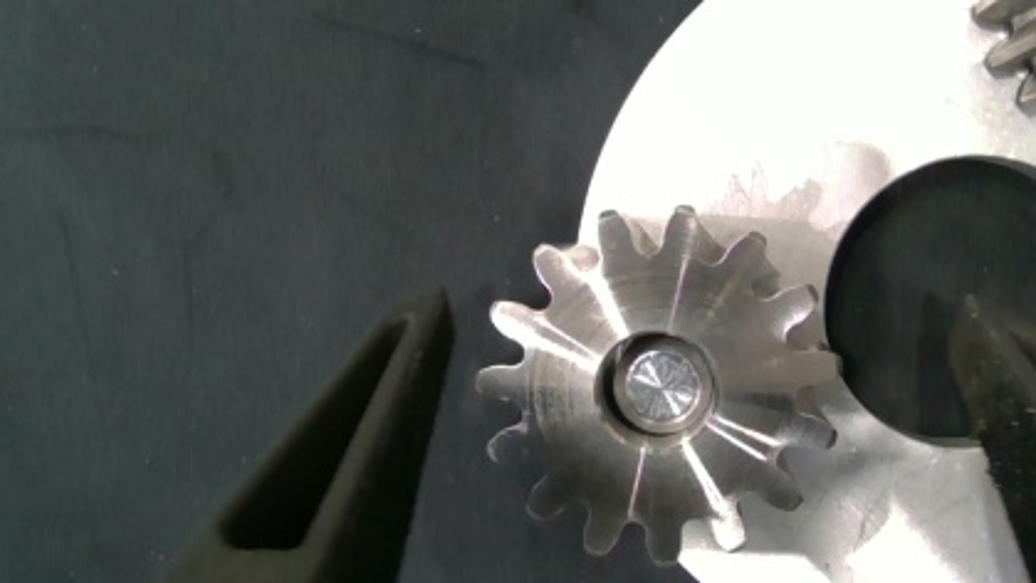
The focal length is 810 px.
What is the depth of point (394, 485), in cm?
9.5
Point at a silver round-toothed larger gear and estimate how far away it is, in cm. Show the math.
Pixel: (653, 386)
Edges: (491, 397), (836, 374)
Span in the image = sqrt((836 - 491)^2 + (397 - 374)^2) = 346 px
Physical span: about 4.8 cm
Depth = focal length * physical span / span in the image = 810 * 4.8 / 346 = 11.2 cm
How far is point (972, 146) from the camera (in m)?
0.14
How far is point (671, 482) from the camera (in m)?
0.11
